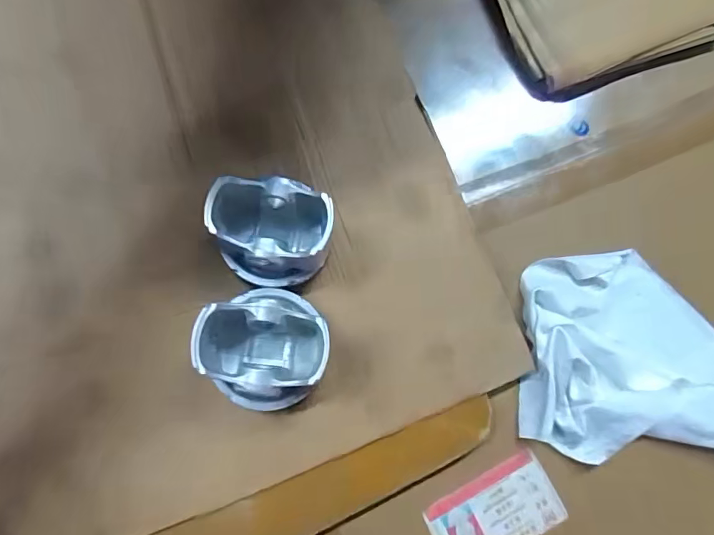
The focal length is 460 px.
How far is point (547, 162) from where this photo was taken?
1.349 ft

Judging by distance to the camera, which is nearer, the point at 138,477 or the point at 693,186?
the point at 138,477

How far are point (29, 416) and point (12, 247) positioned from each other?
0.117m

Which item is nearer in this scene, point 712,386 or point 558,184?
point 712,386

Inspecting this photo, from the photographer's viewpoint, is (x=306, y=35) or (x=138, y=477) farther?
(x=306, y=35)

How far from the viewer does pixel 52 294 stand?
1.052 feet

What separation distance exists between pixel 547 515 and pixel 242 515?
0.214 meters

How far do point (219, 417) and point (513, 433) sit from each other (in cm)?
21.2

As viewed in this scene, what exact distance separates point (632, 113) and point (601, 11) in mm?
103

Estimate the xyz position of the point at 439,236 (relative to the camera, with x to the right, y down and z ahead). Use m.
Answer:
(0.064, -0.024, 0.362)

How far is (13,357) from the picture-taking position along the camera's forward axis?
30.5 cm

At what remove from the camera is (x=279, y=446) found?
1.032 ft

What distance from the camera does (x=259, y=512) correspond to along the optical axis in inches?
11.92

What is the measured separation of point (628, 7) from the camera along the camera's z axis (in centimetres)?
44.4

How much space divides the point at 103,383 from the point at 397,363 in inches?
8.02

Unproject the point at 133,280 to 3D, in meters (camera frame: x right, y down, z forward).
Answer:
(-0.161, 0.010, 0.330)

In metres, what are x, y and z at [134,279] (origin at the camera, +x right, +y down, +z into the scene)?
(-0.160, 0.009, 0.330)

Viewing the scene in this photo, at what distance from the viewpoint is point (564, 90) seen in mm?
402

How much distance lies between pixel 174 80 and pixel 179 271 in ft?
0.529

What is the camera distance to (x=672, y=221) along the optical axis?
1.503ft

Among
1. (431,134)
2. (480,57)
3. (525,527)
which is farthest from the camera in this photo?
(480,57)

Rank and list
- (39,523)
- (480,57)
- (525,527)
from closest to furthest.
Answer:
(39,523) → (525,527) → (480,57)

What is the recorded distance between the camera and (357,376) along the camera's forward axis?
32.9 cm
